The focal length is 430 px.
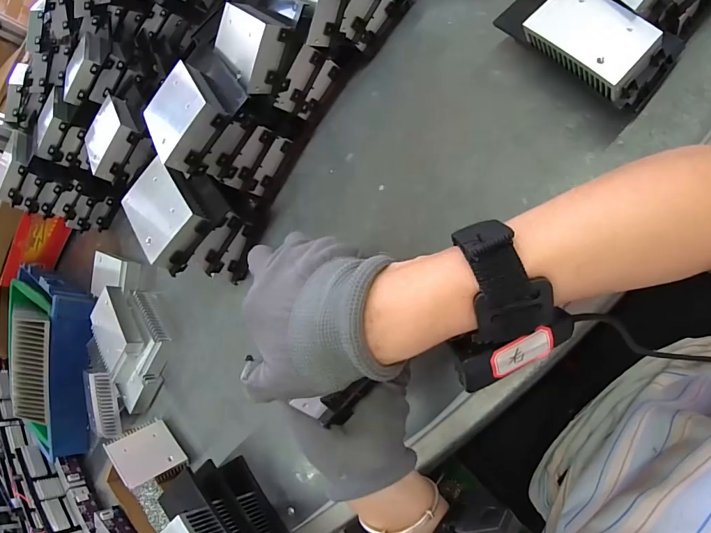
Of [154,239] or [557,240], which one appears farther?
[154,239]

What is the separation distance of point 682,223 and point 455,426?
0.796 feet

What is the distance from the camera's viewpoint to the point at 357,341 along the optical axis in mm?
192

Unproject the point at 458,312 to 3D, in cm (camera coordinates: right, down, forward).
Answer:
(4.4, 2.0, 18.0)

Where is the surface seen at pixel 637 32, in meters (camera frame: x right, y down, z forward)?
(0.187, -0.159, 0.211)

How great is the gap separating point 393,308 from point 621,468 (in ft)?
0.803

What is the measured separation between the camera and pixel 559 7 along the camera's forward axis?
0.795 ft

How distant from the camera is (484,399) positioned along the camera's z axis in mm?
316

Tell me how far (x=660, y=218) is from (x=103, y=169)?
0.460 metres

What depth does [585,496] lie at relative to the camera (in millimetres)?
287

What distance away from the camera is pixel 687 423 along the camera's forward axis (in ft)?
0.648

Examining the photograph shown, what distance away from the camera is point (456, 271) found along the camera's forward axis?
0.182 metres

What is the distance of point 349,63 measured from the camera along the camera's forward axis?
38.5cm

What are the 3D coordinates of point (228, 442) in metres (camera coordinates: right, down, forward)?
(-0.144, 0.191, 0.428)

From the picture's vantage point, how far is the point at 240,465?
417 millimetres

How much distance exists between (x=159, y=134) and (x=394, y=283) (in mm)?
255

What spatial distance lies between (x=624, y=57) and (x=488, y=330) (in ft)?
0.679

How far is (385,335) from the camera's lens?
0.619 ft

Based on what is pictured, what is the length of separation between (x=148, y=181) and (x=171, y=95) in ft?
0.271

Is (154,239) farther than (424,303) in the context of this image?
Yes
